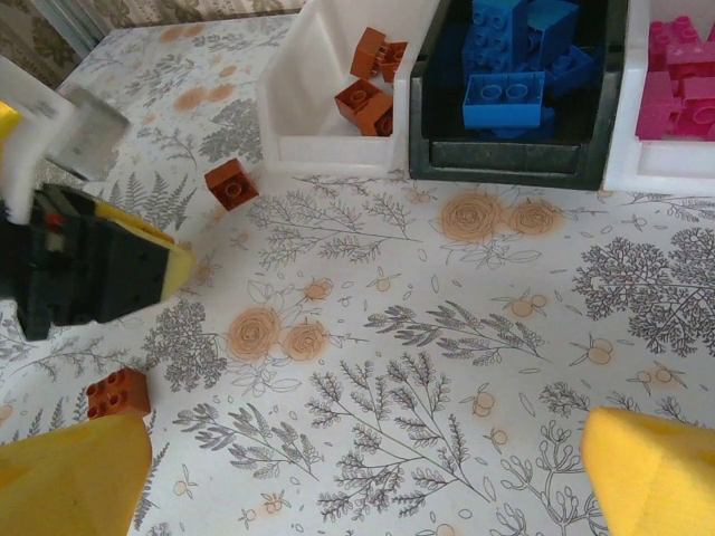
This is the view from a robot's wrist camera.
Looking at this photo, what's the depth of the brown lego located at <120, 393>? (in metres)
0.284 m

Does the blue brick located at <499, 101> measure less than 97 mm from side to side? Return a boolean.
true

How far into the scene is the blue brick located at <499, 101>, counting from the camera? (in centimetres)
28.0 cm

